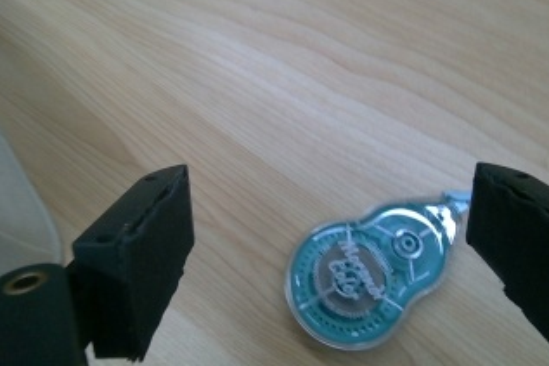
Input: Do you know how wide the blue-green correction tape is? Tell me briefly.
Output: Best guess: 1.7 in.
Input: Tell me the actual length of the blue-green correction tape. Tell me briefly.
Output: It's about 2.7 in long.
